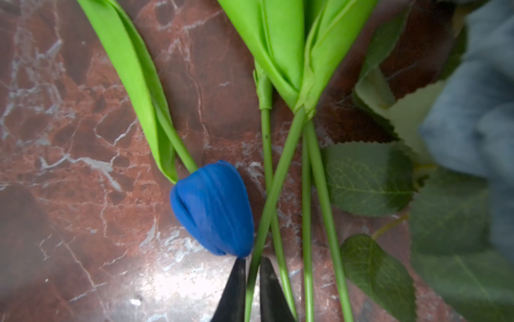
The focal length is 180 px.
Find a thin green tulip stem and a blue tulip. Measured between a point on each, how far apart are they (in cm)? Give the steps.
Thin green tulip stem: pixel (318, 171), depth ~ 8.3 cm
Blue tulip: pixel (209, 196), depth ~ 7.5 cm
Difference across the image ~ 4.9 cm
Depth difference = 8.3 - 7.5 = 0.8 cm
Distance = sqrt(difference across the image**2 + depth difference**2) = sqrt(4.9**2 + 0.8**2) = 5.0 cm
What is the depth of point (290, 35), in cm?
6.8
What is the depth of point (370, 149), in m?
0.075
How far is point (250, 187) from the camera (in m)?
0.106
